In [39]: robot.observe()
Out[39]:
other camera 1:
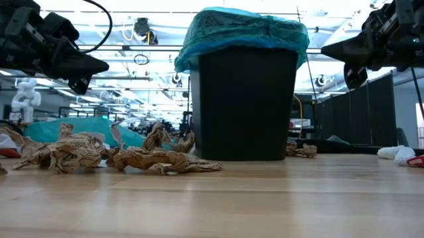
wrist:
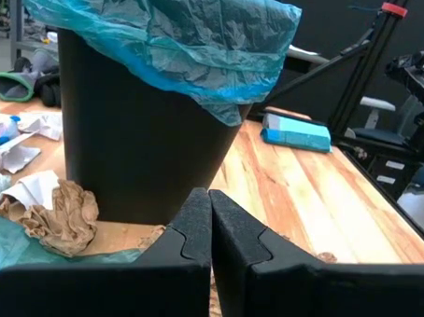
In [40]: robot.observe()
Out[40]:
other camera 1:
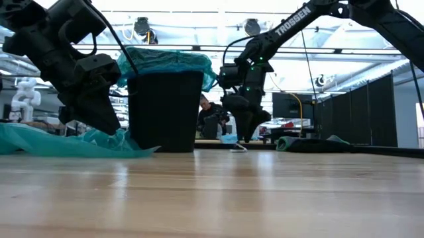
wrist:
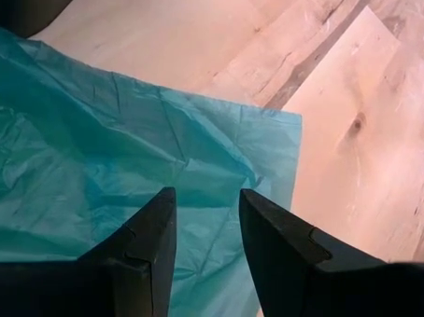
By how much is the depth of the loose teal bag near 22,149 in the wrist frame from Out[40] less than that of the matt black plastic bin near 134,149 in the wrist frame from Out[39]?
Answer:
3.8 in.
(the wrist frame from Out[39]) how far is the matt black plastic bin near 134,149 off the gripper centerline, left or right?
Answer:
Left by 1.8 in.
